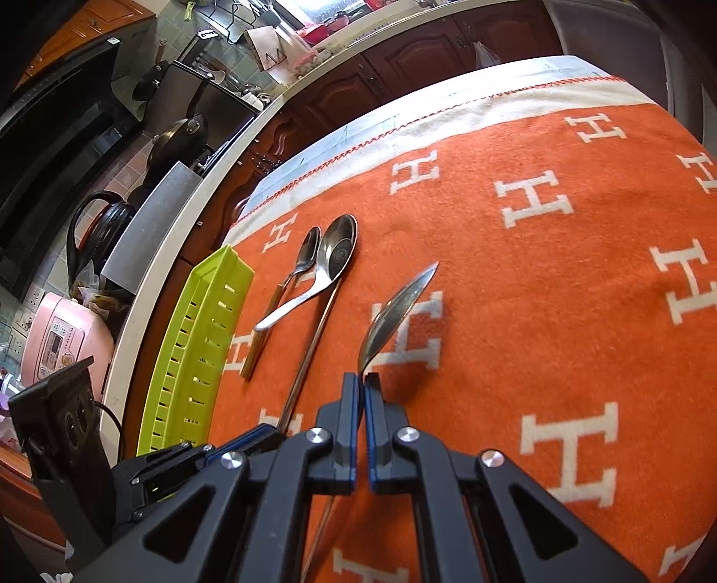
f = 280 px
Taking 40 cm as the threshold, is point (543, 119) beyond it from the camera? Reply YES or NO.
NO
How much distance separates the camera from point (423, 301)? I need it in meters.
0.153 m
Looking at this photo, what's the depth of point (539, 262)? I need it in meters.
0.120 m
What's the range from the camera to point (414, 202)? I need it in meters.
0.196 m
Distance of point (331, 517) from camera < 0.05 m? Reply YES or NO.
NO
